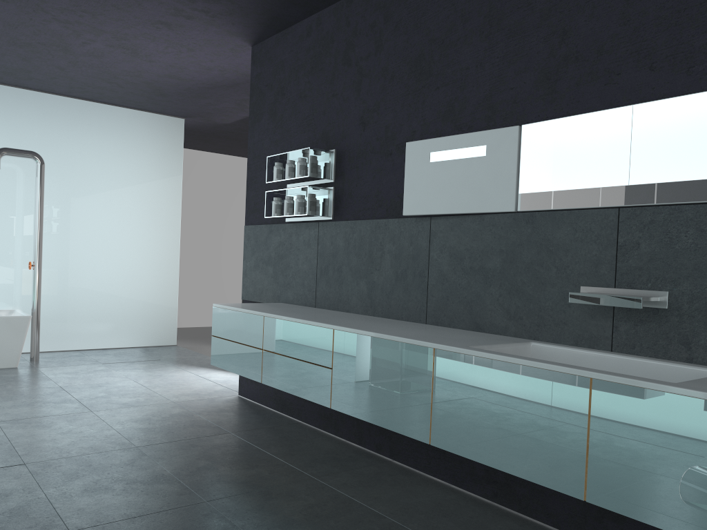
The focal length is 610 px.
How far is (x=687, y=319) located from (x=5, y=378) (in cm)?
703

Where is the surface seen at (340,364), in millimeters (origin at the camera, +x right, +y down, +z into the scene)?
(-84, 561, 4003)

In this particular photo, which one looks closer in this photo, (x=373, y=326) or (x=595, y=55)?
(x=595, y=55)

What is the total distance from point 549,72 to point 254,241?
3.66 meters

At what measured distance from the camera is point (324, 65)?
5519 mm

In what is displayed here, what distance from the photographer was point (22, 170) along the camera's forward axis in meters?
8.71

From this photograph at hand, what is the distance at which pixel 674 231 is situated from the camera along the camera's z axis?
305 centimetres

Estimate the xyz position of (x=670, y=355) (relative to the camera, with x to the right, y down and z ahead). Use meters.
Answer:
(1.58, 0.38, 3.05)

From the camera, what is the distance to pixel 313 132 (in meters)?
5.63

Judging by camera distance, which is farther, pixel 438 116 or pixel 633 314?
pixel 438 116

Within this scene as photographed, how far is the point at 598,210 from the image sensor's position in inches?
133

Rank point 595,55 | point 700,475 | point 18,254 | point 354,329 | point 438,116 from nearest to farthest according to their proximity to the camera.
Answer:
point 700,475, point 595,55, point 354,329, point 438,116, point 18,254

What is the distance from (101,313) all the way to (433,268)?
22.3ft

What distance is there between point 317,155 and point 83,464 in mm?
3002

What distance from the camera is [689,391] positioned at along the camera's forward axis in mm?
2287

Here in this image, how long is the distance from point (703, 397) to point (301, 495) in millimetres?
2515

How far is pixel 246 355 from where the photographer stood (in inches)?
197

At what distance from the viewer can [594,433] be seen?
2586mm

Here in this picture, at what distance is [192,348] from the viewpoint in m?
10.1

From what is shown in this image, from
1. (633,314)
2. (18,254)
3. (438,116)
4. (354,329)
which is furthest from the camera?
(18,254)

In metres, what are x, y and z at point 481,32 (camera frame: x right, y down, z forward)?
(0.85, -1.64, 4.08)

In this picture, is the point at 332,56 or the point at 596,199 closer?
the point at 596,199

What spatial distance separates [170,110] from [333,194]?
5.41m
